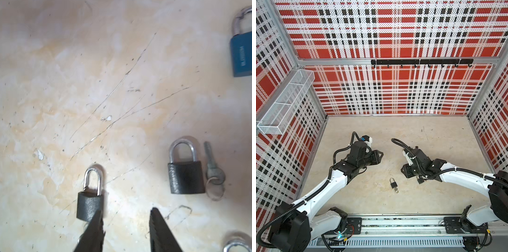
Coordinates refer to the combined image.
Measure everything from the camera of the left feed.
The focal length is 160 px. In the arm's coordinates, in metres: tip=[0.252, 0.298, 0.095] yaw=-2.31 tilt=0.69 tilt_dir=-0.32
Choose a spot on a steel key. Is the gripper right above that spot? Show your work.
Steel key: at (213, 168)
Going straight down, the gripper lands at: (148, 190)
Error right in the image ~ 0.066 m
Error up in the image ~ 0.025 m
Image right, in the arm's axes = (cos(yaw), sin(yaw)) = (cos(-2.31), sin(-2.31)) = (-0.674, -0.739)
Image up, in the arm's axes = (-sin(yaw), cos(yaw)) = (0.739, -0.674)
Move = error right * image right + error up * image up = 0.066 * (-0.674, -0.739) + 0.025 * (0.739, -0.674) = (-0.026, -0.066) m
Target = tip + move = (0.252, 0.298) + (-0.026, -0.066) = (0.226, 0.232) m
Distance to move = sqrt((-0.026)**2 + (-0.066)**2) = 0.071 m
Lined up (within 0.02 m)? 0.071 >= 0.02, so no
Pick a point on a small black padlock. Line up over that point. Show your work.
Small black padlock: at (90, 204)
Going straight down, the gripper lands at: (148, 190)
Error right in the image ~ -0.067 m
Error up in the image ~ -0.016 m
Image right, in the arm's axes = (cos(yaw), sin(yaw)) = (cos(-2.31), sin(-2.31)) = (-0.674, -0.739)
Image up, in the arm's axes = (-sin(yaw), cos(yaw)) = (0.739, -0.674)
Move = error right * image right + error up * image up = -0.067 * (-0.674, -0.739) + (-0.016) * (0.739, -0.674) = (0.033, 0.060) m
Target = tip + move = (0.252, 0.298) + (0.033, 0.060) = (0.285, 0.358) m
Distance to move = sqrt(0.033**2 + 0.060**2) = 0.068 m
Lined up to begin with (within 0.02 m)? 0.068 >= 0.02, so no
